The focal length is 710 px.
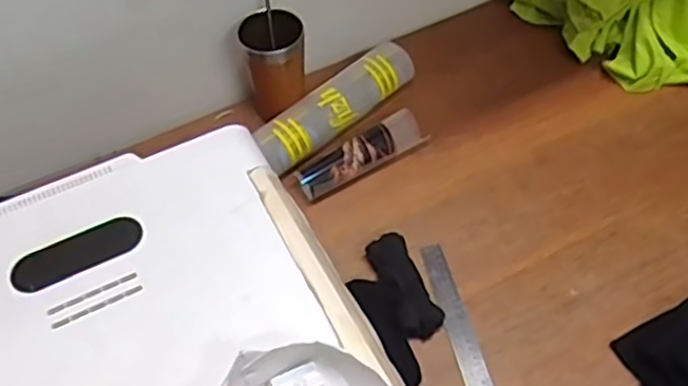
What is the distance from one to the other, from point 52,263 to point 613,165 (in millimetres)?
692

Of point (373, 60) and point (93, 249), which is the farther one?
point (373, 60)

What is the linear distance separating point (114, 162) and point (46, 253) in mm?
119

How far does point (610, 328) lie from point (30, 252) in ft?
2.021

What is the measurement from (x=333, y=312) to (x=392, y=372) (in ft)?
0.237

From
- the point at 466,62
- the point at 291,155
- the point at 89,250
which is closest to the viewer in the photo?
the point at 89,250

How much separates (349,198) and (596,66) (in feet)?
1.405

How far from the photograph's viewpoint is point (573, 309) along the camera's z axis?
807mm

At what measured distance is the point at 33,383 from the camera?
1.957 ft

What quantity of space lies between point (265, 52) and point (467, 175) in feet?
1.008

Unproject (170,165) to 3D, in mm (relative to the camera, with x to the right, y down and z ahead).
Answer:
(-175, -28, 714)

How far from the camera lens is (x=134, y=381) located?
1.972 ft

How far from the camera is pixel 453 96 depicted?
990 millimetres

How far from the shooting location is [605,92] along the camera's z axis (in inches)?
39.60

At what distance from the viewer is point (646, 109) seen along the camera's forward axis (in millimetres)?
985

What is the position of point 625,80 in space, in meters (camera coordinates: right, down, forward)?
(0.401, -0.160, 1.008)

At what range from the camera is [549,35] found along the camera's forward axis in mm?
1066

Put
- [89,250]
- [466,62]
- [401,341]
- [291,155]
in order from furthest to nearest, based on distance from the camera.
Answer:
[466,62] > [291,155] > [401,341] > [89,250]

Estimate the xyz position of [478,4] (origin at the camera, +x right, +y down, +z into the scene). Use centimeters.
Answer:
(20.7, -29.0, 109.0)

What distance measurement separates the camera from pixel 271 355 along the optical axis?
563mm

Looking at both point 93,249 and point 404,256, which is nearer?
point 93,249

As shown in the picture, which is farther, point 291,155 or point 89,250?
point 291,155

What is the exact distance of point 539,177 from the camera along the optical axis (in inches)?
36.23
